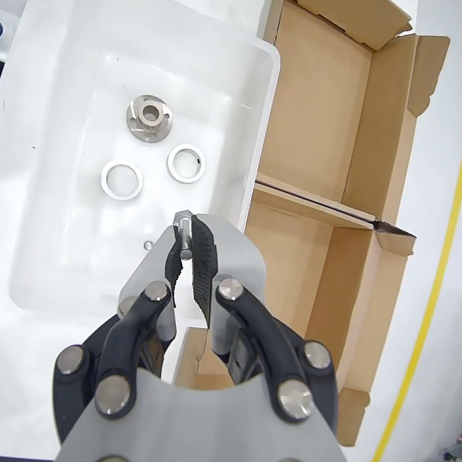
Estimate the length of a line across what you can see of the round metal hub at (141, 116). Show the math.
True size: about 5.4 cm
Edge pixels: (126, 111), (171, 126)
Apparent size = sqrt((171 - 126)^2 + (126 - 111)^2) = 47 px
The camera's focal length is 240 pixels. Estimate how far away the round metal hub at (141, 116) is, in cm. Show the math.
Depth = focal length * true size / apparent size = 240 * 5.4 / 47 = 27.6 cm
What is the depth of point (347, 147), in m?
0.392
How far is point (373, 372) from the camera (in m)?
0.504
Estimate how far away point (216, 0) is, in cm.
31.3
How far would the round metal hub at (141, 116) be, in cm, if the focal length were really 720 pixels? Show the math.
Depth = focal length * true size / apparent size = 720 * 5.4 / 47 = 82.7 cm
